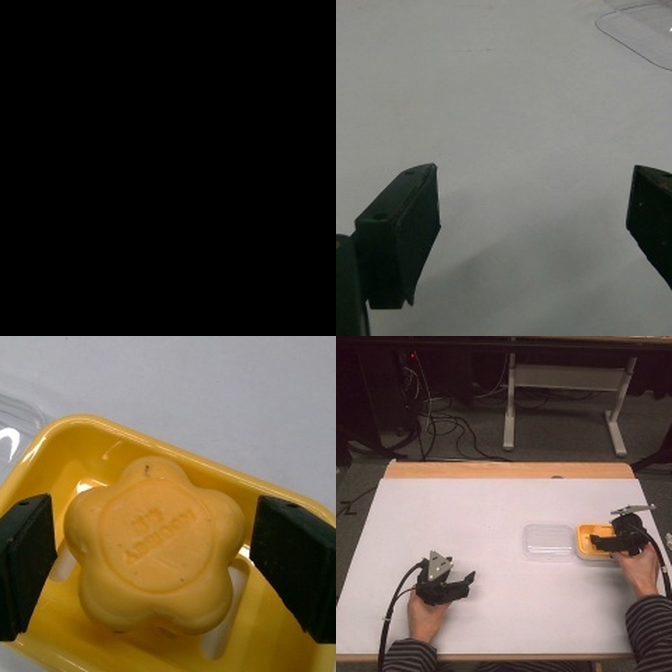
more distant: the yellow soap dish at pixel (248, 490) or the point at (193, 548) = yellow soap dish at pixel (248, 490)
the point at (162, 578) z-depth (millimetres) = 94
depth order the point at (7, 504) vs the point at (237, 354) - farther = point at (237, 354)
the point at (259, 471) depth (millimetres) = 168
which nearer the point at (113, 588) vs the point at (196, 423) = point at (113, 588)
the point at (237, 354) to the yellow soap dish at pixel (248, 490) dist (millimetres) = 117
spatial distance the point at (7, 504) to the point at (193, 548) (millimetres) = 71
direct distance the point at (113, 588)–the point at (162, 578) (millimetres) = 15
